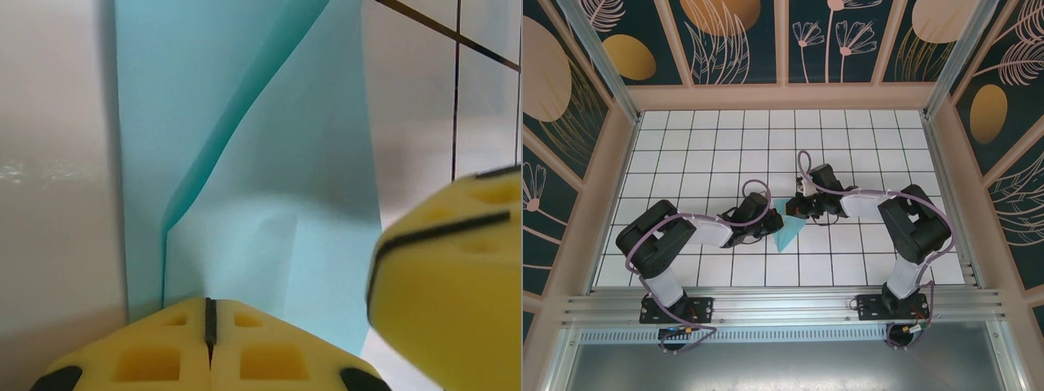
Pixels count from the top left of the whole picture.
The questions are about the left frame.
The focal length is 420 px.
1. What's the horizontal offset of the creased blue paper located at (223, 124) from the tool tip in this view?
Maybe 3 millimeters right.
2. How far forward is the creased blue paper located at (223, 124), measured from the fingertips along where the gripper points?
That'd be 26 millimeters.
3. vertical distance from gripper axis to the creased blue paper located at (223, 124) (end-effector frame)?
Jog 37 millimeters up.
